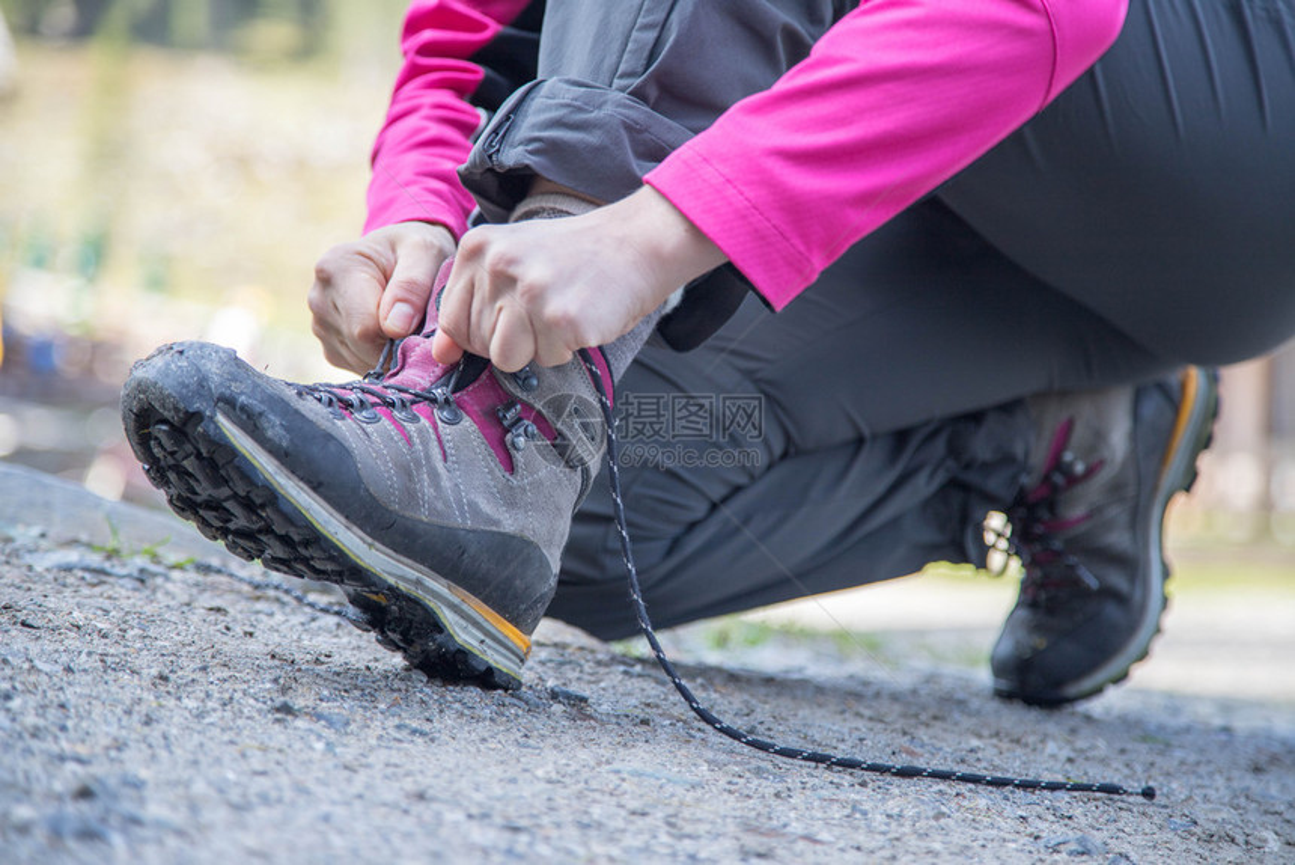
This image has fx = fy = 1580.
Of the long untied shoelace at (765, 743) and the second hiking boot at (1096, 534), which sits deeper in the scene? The second hiking boot
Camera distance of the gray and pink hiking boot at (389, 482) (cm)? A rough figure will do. ~84 centimetres
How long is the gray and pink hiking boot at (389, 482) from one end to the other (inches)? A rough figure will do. ~10 inches
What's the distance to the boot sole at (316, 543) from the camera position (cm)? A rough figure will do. ~82 centimetres
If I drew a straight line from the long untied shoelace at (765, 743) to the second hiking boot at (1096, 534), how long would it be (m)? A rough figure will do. ~0.50 metres
